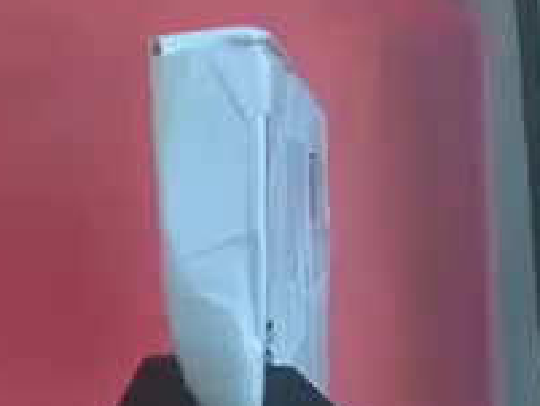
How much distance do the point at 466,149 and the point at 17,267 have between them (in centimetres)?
12.3

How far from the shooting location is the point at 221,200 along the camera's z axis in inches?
3.47

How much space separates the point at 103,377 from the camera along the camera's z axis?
0.778ft

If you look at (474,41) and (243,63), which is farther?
(474,41)

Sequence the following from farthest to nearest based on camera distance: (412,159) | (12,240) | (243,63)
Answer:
(412,159)
(12,240)
(243,63)

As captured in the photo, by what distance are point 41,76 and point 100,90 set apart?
0.70 inches

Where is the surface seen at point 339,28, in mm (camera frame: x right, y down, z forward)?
(18, -48, 250)

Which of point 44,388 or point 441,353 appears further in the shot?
point 441,353

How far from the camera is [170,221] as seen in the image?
0.089 metres

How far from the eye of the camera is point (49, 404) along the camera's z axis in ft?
0.744

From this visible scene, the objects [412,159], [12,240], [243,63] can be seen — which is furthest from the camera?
[412,159]

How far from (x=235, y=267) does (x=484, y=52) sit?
6.58 inches

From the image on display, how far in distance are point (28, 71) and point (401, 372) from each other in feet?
0.467

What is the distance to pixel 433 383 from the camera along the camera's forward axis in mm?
263

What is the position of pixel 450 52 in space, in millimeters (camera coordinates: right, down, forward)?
(46, -39, 242)

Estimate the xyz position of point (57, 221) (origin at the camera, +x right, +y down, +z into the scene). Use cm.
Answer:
(-5.7, 0.5, 23.0)

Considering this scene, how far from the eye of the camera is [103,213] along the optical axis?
0.783 feet

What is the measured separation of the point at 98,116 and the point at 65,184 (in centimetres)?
2.1

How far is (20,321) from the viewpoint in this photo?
0.729ft

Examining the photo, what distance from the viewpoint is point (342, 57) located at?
257mm

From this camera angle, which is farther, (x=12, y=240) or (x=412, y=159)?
(x=412, y=159)

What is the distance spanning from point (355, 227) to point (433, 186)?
0.032 m

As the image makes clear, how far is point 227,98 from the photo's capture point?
89 millimetres
